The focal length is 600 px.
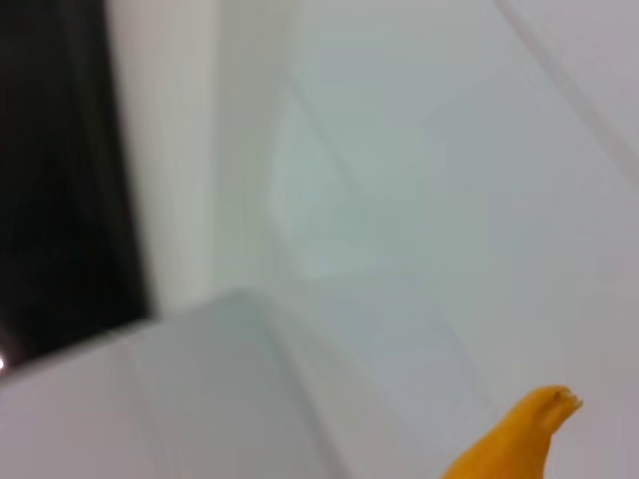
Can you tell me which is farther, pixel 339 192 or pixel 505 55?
pixel 339 192

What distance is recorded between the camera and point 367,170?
0.634 m

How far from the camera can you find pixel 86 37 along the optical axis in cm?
133.8

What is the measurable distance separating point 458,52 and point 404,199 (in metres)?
0.158

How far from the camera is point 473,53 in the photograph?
0.470 meters

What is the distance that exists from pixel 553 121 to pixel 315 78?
1.031 ft

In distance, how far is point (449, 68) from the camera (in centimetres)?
49.6

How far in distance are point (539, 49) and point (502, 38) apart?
0.034 m

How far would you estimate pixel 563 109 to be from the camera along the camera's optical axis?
0.416 m

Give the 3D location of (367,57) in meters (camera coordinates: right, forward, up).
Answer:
(0.040, 0.581, 0.177)

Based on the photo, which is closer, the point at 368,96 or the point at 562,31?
the point at 562,31

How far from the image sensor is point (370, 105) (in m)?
0.599

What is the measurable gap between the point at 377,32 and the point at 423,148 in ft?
0.380

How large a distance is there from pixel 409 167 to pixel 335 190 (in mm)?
145

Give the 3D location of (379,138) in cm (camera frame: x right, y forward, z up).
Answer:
(5.3, 60.2, 10.3)

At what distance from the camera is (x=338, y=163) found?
0.678 meters

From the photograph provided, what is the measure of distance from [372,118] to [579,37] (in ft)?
0.787

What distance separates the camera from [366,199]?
2.138 ft

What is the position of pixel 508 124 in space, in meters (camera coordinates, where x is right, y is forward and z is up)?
(0.138, 0.460, 0.089)

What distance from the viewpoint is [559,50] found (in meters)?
0.407
